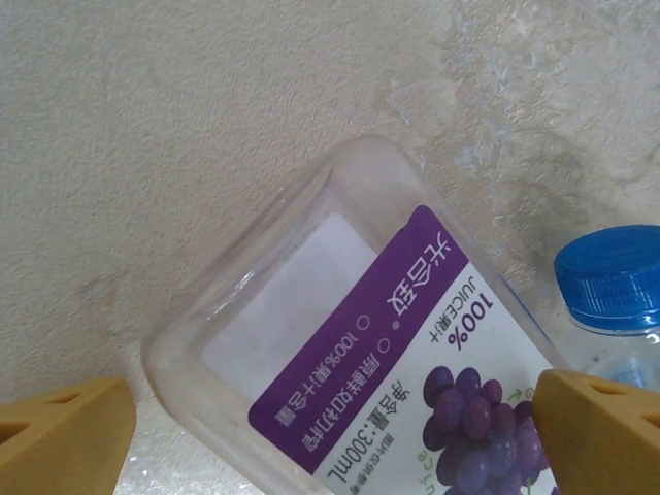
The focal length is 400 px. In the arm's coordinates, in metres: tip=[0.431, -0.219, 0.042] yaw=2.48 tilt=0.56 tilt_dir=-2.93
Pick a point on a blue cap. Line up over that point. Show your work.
Blue cap: at (608, 270)
Going straight down, the gripper lands at: (329, 391)
Gap right in the picture ≈ 0.078 m
Gap up in the picture ≈ 0.027 m
Picture right, in the arm's axes = (cos(yaw), sin(yaw)) = (cos(2.48), sin(2.48)) = (-0.789, 0.614)
Picture up, in the arm's axes = (-sin(yaw), cos(yaw)) = (-0.614, -0.789)
Move = gap right · picture right + gap up · picture up = 0.078 · (-0.789, 0.614) + 0.027 · (-0.614, -0.789) = (-0.078, 0.027) m
New position = tip + move = (0.431, -0.219) + (-0.078, 0.027) = (0.353, -0.192) m
Length of the move = √((-0.078)² + 0.027²) = 0.083 m
Lined up before the move (within 0.02 m)? 0.083 ≥ 0.02, so no
